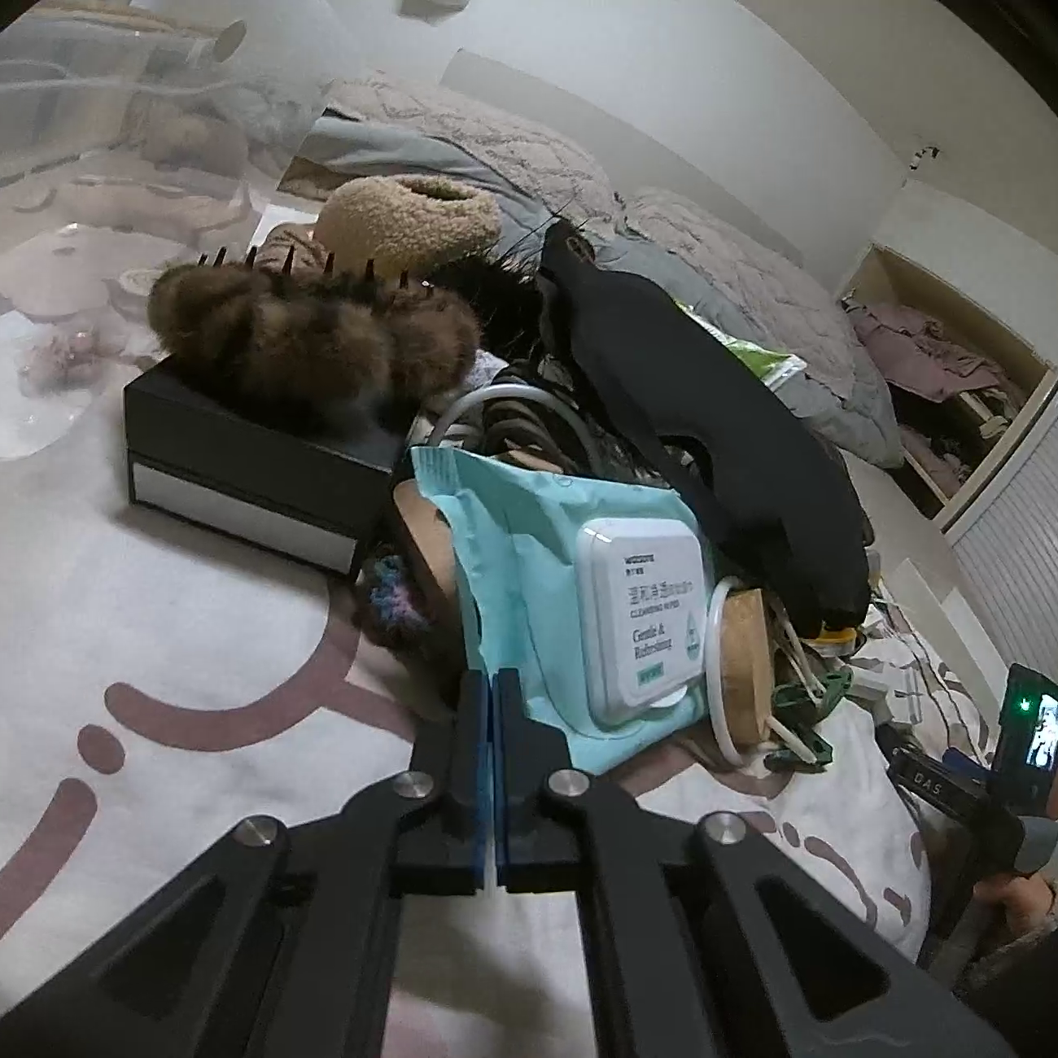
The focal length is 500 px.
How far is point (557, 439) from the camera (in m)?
0.209
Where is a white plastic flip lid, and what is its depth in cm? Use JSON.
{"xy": [641, 578], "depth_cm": 15.2}
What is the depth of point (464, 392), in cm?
20.1
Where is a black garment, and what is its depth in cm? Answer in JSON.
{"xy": [767, 494], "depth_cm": 19.5}
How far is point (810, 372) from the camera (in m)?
0.899
